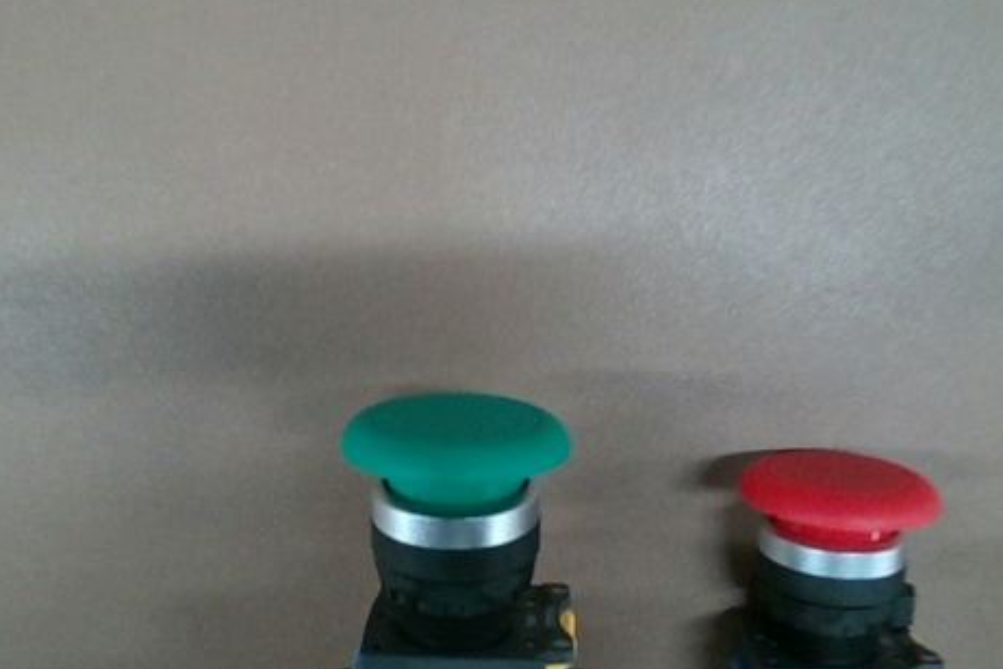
Question: If the gripper were directly over the red-capped button at (836, 500) but should be over the green-capped button at (459, 442), which way should it shift to correct the error, left or right?
Answer: left

Question: If the camera were level and pointing due south, would the red-capped button at (836, 500) be toward the west or east?
Answer: west

